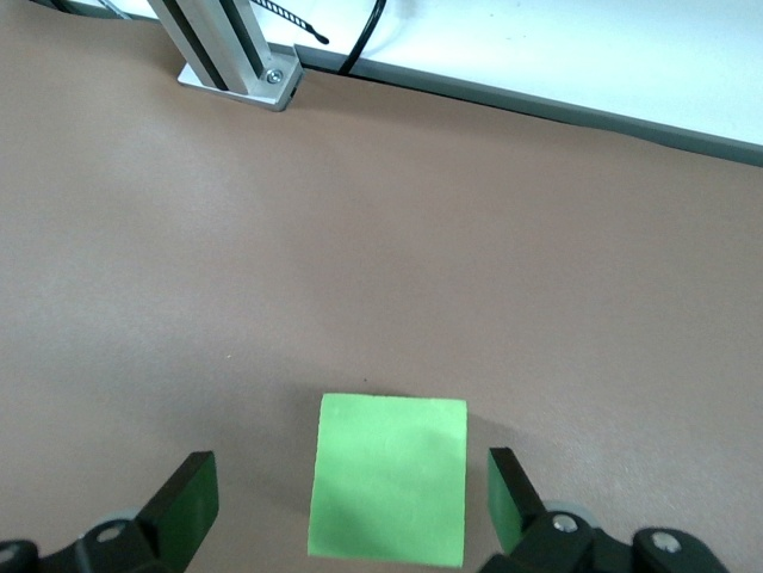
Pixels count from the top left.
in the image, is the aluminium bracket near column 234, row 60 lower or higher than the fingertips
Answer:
Higher
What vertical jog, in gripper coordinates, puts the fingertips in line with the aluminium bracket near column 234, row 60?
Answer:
Up by 0.187 m
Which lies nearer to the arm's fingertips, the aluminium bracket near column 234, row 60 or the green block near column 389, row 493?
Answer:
The green block
